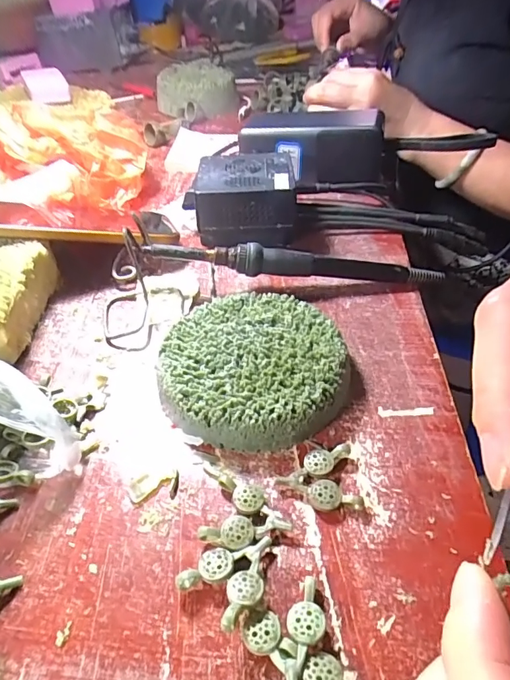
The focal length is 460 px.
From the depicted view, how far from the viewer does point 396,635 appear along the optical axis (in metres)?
0.167

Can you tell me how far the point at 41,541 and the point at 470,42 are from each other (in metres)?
0.559

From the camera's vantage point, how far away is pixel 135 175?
1.383ft

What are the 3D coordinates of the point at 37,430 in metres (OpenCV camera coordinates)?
(-0.099, 0.041, 0.208)

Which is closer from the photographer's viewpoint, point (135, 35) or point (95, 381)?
point (95, 381)

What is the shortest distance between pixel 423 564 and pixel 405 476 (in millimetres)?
40

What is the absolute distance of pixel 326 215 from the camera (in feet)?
1.265

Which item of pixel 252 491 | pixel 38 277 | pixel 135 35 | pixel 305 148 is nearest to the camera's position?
pixel 252 491

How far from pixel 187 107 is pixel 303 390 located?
0.488 metres

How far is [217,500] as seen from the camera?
209 millimetres

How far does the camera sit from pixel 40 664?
165mm

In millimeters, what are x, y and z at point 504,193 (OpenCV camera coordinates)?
(266, -156, 486)

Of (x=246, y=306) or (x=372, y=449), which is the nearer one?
(x=372, y=449)

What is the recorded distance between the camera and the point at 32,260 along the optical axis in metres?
0.294

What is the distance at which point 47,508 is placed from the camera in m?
0.210

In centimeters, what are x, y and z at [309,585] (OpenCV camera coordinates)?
(2.1, 9.4, 17.5)

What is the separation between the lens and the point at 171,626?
0.172 meters

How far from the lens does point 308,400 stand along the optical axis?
22.5 centimetres

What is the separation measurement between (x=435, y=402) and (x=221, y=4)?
3.115 feet

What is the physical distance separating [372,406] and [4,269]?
0.234 metres

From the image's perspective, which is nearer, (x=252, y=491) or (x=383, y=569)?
(x=383, y=569)

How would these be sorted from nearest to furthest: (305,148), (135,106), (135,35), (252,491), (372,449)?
(252,491) → (372,449) → (305,148) → (135,106) → (135,35)

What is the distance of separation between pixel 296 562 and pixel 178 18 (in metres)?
1.118
